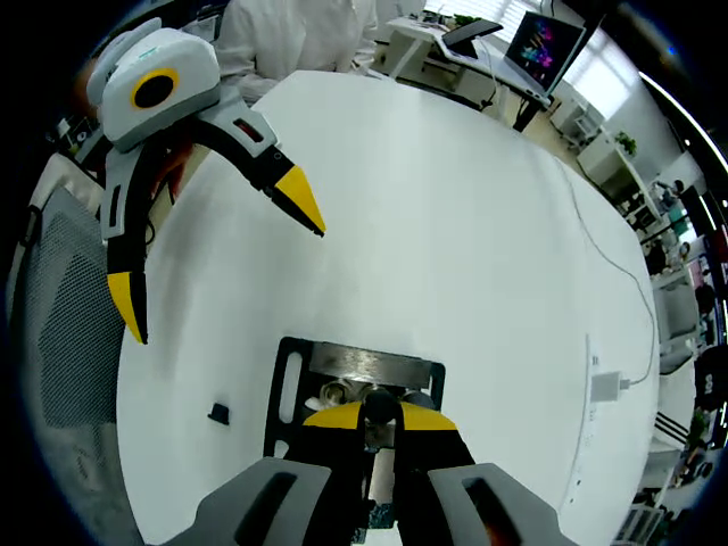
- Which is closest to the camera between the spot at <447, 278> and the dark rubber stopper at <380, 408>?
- The dark rubber stopper at <380, 408>
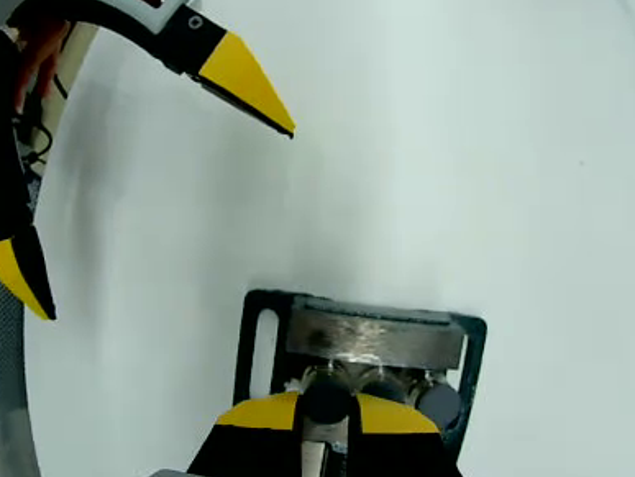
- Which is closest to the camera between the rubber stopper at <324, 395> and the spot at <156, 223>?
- The rubber stopper at <324, 395>
